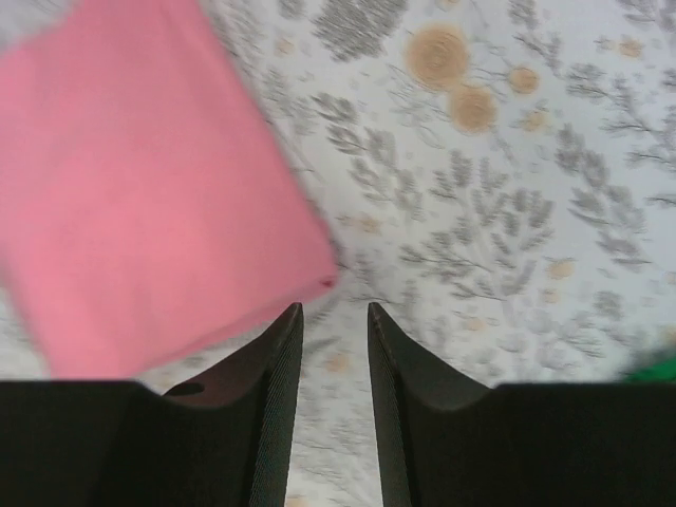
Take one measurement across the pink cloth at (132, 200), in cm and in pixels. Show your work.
Actual size ≈ 22.9 cm
Edges: (42, 34), (211, 343)
Apparent size = sqrt((211 - 42)^2 + (343 - 34)^2) = 352 px
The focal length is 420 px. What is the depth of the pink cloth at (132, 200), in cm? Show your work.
Distance = focal length * actual size / apparent size = 420 * 22.9 / 352 = 27.3 cm
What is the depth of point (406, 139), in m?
0.28
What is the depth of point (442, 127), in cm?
27.3
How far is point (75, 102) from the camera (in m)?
0.26
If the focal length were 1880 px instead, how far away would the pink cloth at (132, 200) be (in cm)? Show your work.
Distance = focal length * actual size / apparent size = 1880 * 22.9 / 352 = 122.3 cm
